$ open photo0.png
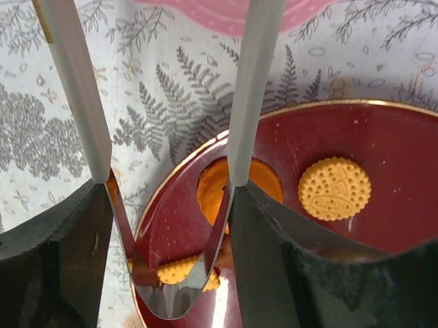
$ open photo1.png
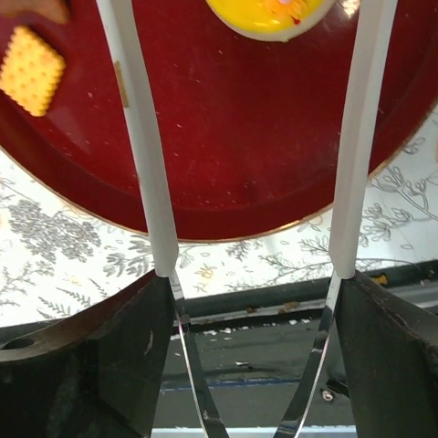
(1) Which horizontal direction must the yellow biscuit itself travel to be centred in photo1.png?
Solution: right
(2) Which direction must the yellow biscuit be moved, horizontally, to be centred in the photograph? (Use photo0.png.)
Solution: left
